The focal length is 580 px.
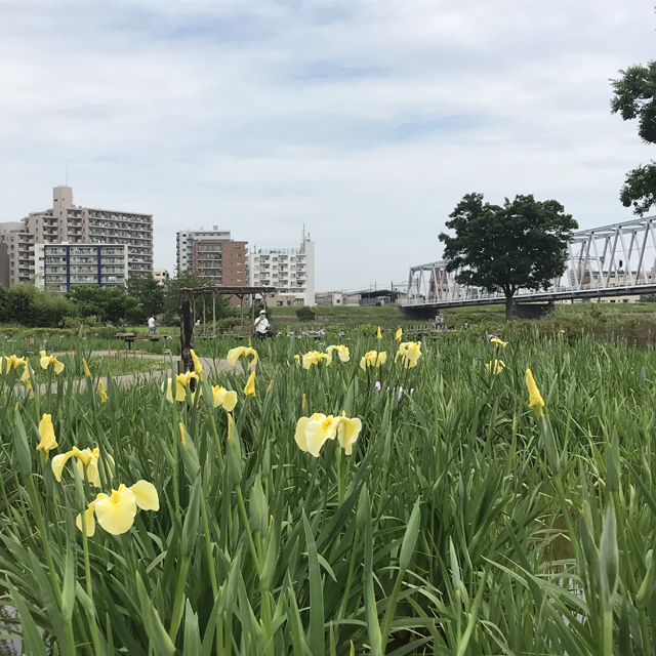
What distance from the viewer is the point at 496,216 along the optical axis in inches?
1513

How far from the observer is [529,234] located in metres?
37.9

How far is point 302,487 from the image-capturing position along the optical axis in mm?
1841

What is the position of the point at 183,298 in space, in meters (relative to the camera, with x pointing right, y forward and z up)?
(-1.50, 6.10, 0.30)

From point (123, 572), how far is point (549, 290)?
2267 inches

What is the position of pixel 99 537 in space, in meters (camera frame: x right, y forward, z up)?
(-0.63, 1.62, -0.58)

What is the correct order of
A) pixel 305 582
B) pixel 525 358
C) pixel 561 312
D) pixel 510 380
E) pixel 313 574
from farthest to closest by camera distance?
pixel 561 312
pixel 525 358
pixel 510 380
pixel 305 582
pixel 313 574

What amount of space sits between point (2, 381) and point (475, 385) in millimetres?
2697

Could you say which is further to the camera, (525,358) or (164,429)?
(525,358)

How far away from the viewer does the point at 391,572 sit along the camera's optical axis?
1602 millimetres

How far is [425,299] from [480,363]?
67755mm

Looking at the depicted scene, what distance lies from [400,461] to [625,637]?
1.11m

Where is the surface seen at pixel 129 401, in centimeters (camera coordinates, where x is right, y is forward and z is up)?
(-107, 316, -40)

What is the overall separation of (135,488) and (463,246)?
3982 centimetres

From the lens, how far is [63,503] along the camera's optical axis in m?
1.60

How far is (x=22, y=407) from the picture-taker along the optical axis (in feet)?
8.77

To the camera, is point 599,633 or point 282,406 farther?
point 282,406

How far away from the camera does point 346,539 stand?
1.45 m

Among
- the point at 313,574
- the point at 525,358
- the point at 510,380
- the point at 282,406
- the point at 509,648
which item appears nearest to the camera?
the point at 313,574

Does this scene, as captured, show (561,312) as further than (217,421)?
Yes

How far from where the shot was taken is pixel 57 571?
145 cm

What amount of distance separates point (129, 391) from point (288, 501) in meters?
2.14

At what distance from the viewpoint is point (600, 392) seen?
312 cm
